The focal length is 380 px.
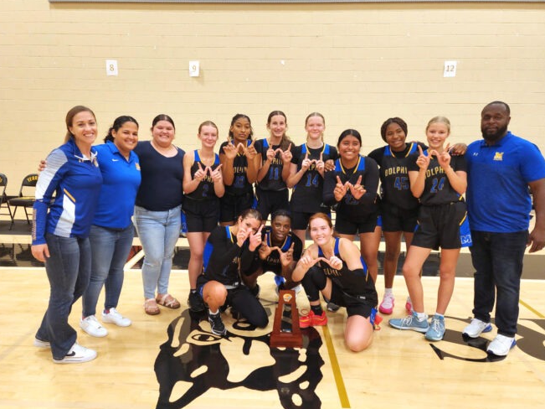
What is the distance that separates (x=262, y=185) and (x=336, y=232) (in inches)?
32.3

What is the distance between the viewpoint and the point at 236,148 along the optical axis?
131 inches

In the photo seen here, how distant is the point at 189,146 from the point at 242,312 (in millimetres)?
5180

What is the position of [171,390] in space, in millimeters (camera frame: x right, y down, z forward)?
(-609, 1119, 2256)

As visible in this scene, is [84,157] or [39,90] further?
[39,90]

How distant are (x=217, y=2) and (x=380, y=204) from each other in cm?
575

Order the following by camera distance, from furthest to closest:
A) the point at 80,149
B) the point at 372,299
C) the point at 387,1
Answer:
the point at 387,1 > the point at 372,299 > the point at 80,149

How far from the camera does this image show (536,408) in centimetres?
219

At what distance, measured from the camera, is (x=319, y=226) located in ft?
9.47

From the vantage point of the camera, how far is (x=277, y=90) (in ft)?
24.3

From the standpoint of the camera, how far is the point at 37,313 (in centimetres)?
329

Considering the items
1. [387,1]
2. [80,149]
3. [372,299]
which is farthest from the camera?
[387,1]

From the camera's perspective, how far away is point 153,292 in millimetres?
3401

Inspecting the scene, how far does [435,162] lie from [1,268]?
4.83m

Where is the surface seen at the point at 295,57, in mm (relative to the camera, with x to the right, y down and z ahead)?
(433, -2828, 7277)

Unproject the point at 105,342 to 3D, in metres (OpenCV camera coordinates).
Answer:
(-1.26, 1.05, 2.84)

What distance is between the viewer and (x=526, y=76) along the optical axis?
727 centimetres

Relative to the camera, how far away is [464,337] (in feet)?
9.90

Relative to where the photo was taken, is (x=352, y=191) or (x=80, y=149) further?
(x=352, y=191)

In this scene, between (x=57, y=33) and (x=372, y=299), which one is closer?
(x=372, y=299)

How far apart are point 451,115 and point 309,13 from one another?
3.36 metres

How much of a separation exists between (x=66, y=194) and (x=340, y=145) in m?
2.07

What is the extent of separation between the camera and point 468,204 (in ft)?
9.53
